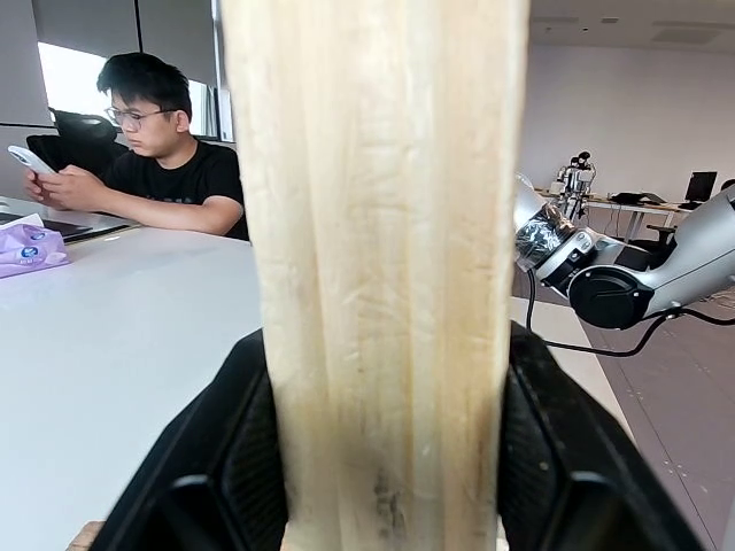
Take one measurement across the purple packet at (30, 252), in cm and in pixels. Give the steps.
Actual span ≈ 8.1 cm
Endpoints: (24, 224), (34, 270)
Span in pixels = √((34 − 24)² + (270 − 224)²) = 47 px
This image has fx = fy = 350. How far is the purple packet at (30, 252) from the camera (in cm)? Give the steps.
Distance from the camera = focal length × actual span ÷ span in pixels = 350 × 8.1 ÷ 47 = 60.3 cm
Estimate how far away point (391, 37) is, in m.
0.052
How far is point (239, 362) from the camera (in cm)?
6.8
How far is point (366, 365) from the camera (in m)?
0.062
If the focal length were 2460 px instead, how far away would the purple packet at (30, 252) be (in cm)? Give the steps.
Distance from the camera = focal length × actual span ÷ span in pixels = 2460 × 8.1 ÷ 47 = 424.0 cm
